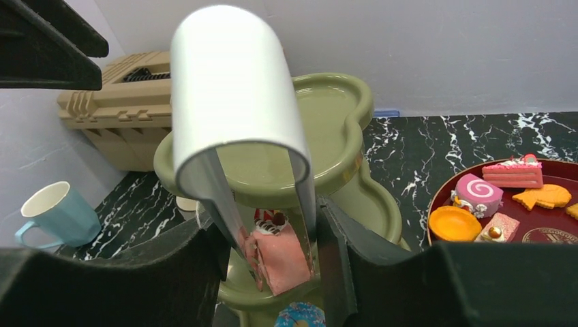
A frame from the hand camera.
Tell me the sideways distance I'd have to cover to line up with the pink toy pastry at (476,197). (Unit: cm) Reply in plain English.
My estimate is 27.2 centimeters to the right.
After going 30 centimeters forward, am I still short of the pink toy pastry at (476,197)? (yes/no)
No.
